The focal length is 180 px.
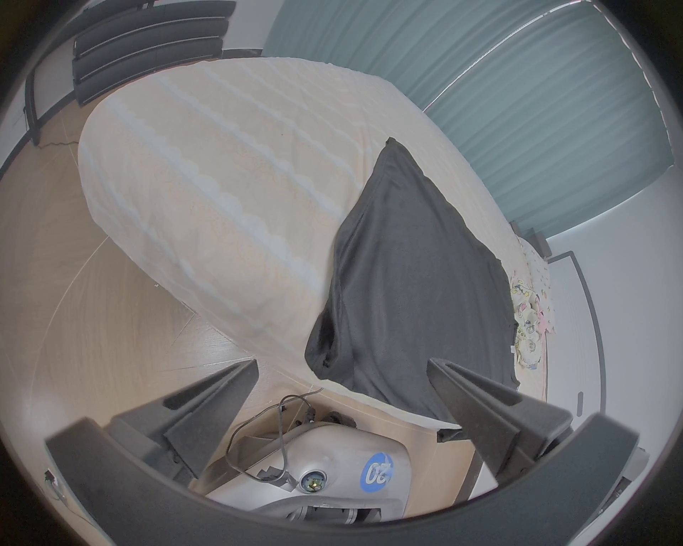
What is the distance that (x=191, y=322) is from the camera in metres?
0.41

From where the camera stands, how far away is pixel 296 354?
0.17 metres

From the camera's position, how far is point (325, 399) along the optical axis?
526 millimetres

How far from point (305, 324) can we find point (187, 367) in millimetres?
478

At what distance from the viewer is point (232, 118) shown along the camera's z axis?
0.528 ft

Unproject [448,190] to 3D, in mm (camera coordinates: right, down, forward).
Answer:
(290, -225, 432)

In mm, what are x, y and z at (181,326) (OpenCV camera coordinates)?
(-430, 144, 394)

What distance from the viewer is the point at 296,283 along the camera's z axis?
0.499 ft

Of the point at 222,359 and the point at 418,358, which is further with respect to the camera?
the point at 222,359

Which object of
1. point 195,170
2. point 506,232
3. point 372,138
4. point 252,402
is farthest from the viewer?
point 506,232

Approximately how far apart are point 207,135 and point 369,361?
28.4cm

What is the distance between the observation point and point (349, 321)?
162 mm

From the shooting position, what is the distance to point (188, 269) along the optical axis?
0.439 ft

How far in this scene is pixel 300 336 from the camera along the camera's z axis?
157 millimetres

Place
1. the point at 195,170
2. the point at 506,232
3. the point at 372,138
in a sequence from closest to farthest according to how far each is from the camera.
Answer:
1. the point at 195,170
2. the point at 372,138
3. the point at 506,232

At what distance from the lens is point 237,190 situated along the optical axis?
5.58 inches

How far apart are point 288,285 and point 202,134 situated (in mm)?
186

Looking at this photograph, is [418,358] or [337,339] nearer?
[337,339]

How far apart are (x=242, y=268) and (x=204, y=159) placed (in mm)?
115

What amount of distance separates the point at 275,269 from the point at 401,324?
13.5 centimetres

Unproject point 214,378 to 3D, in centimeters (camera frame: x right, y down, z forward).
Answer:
(-5.4, 4.5, 6.3)

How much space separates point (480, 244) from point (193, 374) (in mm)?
817
